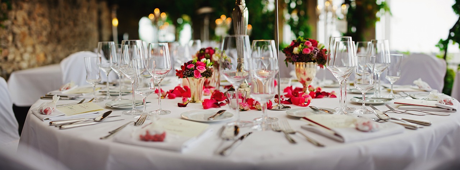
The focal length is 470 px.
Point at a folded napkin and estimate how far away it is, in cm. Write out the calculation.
Position in the image: (347, 128)
Edges: (302, 125), (402, 132)
Size in the image = √((402 - 302)² + (132 - 125)²) = 100 px
Actual size ≈ 23.7 cm
Depth = focal length · actual size / size in the image = 470 · 23.7 / 100 = 111.4 cm
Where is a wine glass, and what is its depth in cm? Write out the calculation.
Position in the image: (235, 65)
Edges: (233, 35), (240, 127)
Size in the image = √((240 - 233)² + (127 - 35)²) = 92 px
Actual size ≈ 23.8 cm
Depth = focal length · actual size / size in the image = 470 · 23.8 / 92 = 121.6 cm
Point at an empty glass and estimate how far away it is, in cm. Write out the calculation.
Position in the image: (364, 79)
Edges: (363, 113), (365, 55)
Size in the image = √((365 - 363)² + (113 - 55)²) = 58 px
Actual size ≈ 17.4 cm
Depth = focal length · actual size / size in the image = 470 · 17.4 / 58 = 141.0 cm
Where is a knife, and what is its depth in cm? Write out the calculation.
Position in the image: (84, 124)
Edges: (59, 127), (123, 119)
Size in the image = √((123 - 59)² + (127 - 119)²) = 64 px
Actual size ≈ 16.6 cm
Depth = focal length · actual size / size in the image = 470 · 16.6 / 64 = 121.9 cm
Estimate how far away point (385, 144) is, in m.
1.065
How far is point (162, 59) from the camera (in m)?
1.396
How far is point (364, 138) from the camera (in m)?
1.075
